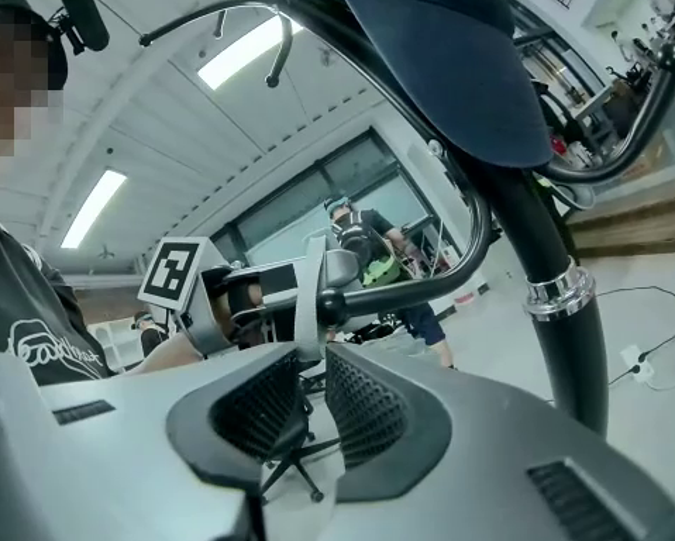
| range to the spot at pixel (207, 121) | 1.47 meters |
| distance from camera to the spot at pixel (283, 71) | 1.40 meters |
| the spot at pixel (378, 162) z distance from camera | 2.75 meters |
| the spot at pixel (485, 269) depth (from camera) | 2.21 meters |
